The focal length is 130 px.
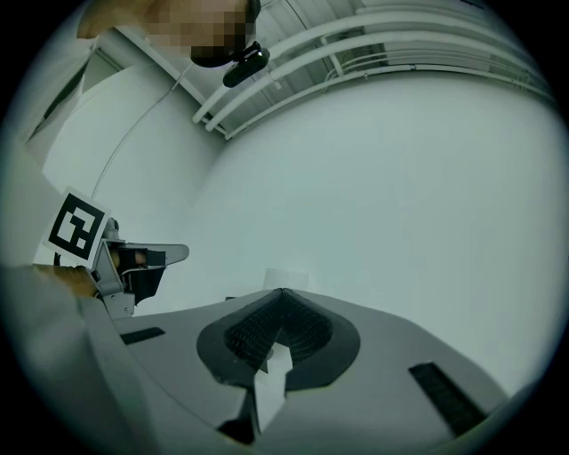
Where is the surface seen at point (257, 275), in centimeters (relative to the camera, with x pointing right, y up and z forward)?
(-8.8, -16.1, 41.2)

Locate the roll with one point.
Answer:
(286, 277)

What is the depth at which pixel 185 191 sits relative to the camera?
1.10 m

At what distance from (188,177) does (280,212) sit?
48.24 inches

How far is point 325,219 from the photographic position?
0.37 metres

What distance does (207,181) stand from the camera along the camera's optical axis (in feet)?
3.78

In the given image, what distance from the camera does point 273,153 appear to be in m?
0.71

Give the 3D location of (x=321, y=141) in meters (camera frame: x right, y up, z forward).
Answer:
(0.164, 0.375, 0.539)

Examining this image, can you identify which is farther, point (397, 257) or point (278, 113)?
point (278, 113)

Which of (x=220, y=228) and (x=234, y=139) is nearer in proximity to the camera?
(x=220, y=228)

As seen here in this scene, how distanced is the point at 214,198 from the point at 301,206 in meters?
0.70

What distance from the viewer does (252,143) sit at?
3.168 ft

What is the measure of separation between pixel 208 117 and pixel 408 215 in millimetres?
1920

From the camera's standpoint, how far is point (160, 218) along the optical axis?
0.90 meters

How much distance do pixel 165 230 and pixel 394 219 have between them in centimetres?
144.2

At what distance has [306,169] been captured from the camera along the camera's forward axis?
506 mm

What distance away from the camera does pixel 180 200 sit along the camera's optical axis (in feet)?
3.47

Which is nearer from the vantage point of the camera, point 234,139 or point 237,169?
point 237,169
